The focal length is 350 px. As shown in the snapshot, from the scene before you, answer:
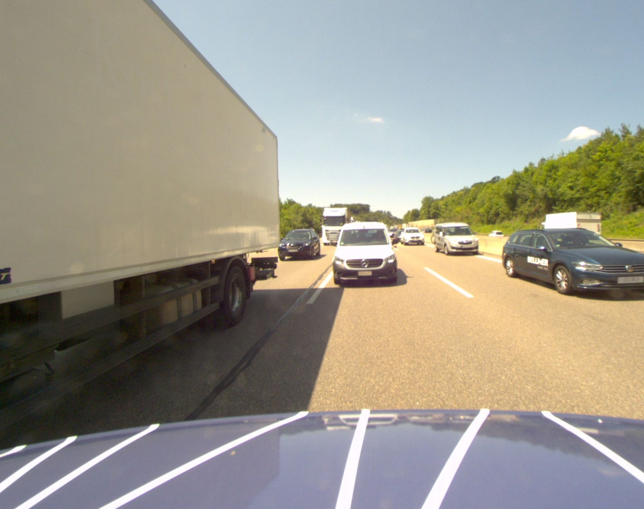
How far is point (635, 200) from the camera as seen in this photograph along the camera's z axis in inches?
1674

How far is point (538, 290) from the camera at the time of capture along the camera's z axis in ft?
27.2

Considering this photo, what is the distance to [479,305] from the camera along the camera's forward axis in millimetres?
7150

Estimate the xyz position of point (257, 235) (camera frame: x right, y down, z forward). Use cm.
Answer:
(-124, -39, 721)

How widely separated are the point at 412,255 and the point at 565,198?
60.3m

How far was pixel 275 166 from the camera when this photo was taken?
28.8ft

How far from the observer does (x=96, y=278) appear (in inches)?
120

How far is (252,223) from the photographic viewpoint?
6933 mm

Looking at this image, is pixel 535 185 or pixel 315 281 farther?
pixel 535 185

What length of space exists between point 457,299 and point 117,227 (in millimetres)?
6790

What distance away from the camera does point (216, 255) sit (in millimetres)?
5323

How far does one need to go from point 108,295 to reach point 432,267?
502 inches

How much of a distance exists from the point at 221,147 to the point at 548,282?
750 centimetres

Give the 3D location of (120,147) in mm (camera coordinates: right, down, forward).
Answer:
(-1755, -962, 3333)

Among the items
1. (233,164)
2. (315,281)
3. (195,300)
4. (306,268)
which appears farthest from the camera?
(306,268)

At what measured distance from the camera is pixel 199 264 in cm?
477

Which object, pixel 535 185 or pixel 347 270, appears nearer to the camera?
pixel 347 270

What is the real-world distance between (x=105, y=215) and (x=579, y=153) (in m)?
84.8

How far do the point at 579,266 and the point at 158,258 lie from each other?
7664mm

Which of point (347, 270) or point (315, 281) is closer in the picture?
point (347, 270)

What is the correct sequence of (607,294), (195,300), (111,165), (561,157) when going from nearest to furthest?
(111,165), (195,300), (607,294), (561,157)

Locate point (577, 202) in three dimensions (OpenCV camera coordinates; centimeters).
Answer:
(4247, -862, 5307)

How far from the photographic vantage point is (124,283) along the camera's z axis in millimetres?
3392
